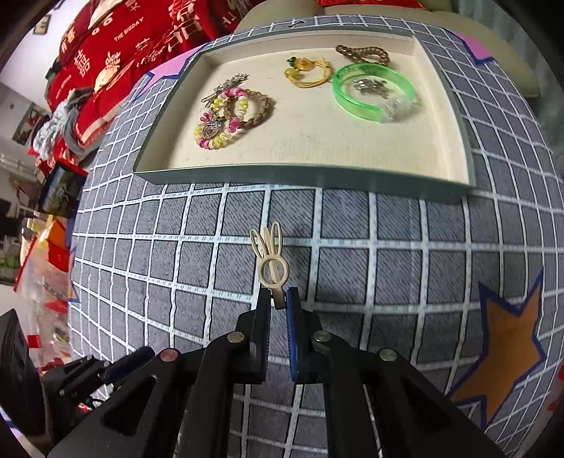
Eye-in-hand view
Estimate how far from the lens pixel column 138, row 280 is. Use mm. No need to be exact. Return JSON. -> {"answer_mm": 194}
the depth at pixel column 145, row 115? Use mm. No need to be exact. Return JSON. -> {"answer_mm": 269}
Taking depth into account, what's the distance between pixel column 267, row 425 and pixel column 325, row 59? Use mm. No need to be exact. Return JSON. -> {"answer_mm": 366}
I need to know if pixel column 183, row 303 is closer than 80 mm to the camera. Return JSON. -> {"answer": false}
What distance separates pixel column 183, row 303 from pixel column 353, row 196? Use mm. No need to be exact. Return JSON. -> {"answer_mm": 162}
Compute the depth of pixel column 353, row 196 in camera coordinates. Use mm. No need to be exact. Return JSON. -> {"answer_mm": 146}
